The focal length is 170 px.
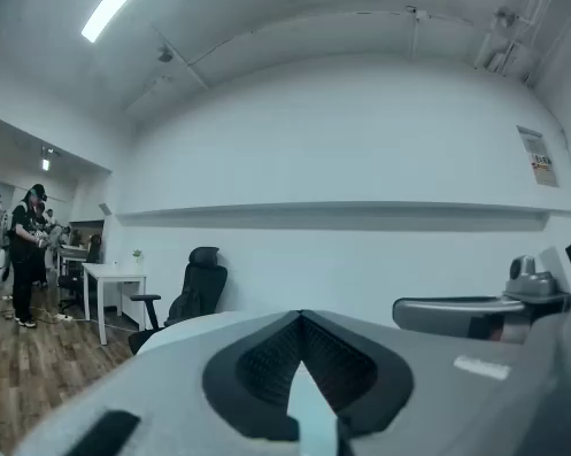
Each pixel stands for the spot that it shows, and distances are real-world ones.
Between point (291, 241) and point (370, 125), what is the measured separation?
986mm

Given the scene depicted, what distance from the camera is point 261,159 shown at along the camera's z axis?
124.4cm

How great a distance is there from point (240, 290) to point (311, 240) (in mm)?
670

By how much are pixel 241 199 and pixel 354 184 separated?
30.55 inches

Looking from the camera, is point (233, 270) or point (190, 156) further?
point (190, 156)

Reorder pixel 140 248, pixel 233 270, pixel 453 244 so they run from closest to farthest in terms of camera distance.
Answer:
pixel 453 244 → pixel 233 270 → pixel 140 248

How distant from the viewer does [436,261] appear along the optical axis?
0.876 metres

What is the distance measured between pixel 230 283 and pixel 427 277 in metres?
1.413

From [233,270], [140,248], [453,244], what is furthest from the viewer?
[140,248]

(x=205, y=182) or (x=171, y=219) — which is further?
(x=171, y=219)

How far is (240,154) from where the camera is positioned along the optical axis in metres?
1.321

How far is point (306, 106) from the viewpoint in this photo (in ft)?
3.954

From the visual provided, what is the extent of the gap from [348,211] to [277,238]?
0.534 meters

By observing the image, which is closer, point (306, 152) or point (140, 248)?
point (306, 152)

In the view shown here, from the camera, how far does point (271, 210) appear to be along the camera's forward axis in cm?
129.9

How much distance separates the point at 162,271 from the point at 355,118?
7.391 feet

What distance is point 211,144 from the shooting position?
1466 millimetres

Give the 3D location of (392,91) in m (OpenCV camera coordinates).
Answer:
(0.812, -1.061, 0.995)

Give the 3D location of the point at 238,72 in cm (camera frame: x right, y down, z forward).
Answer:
(-54.0, -173.6, 153.2)

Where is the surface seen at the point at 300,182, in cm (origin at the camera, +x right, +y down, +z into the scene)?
(9.7, -30.1, 110.8)

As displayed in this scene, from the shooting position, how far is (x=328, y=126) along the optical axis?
3.650ft

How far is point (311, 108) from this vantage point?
1.186m

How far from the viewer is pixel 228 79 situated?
162.2 cm
